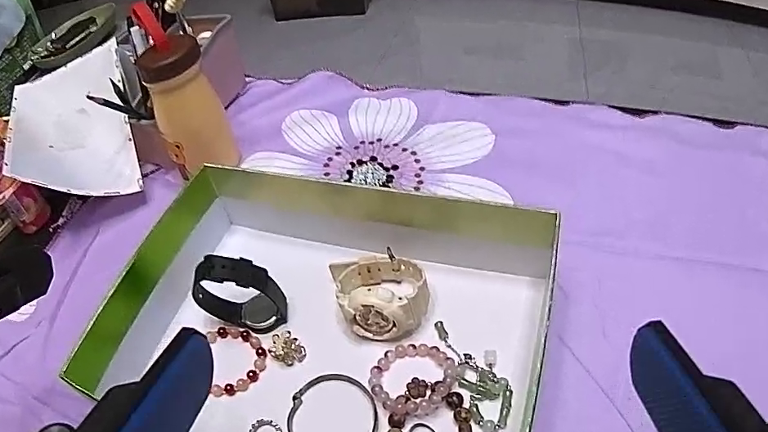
### To tow the purple flowered cloth @ [678, 178] closer to the centre of the photo, which side of it should the rope be tied to, right or left?
left

### Which way should the camera pan to bring the purple flowered cloth @ [678, 178] to the middle of the frame: right or left?
right

